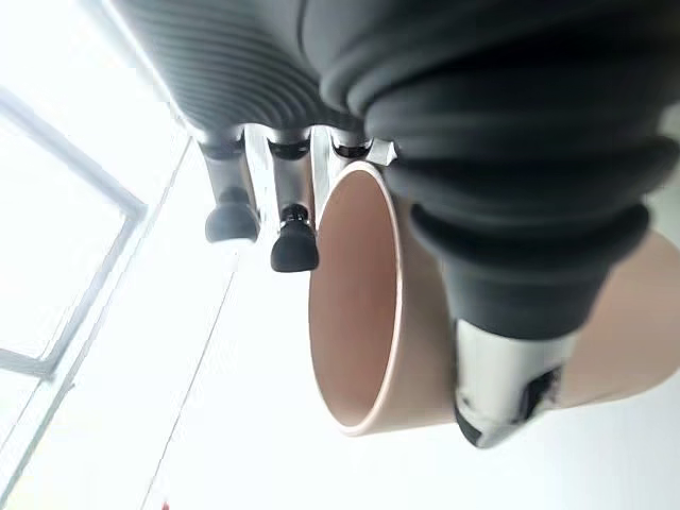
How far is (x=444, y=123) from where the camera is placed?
0.05 meters

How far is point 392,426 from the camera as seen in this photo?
11.8 cm

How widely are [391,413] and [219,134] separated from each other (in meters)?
0.11

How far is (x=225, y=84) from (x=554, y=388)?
10.6cm

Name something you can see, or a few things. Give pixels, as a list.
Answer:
- cup (355, 302)

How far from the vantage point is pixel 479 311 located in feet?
0.22

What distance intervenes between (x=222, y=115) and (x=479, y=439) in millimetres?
118

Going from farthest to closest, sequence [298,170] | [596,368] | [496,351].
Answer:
[298,170]
[596,368]
[496,351]

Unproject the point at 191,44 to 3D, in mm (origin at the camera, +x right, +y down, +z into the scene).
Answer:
(-32, -47, 67)

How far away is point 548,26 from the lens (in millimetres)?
42

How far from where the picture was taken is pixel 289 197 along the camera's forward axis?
15.3 cm

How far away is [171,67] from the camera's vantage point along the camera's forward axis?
7.4 centimetres

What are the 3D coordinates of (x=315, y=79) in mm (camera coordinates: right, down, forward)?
(-8, -47, 80)

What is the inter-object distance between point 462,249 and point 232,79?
0.220 feet

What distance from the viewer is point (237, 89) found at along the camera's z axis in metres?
0.08

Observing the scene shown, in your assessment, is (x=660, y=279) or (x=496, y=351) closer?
(x=496, y=351)

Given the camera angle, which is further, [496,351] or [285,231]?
[285,231]

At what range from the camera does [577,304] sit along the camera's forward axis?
0.06 meters
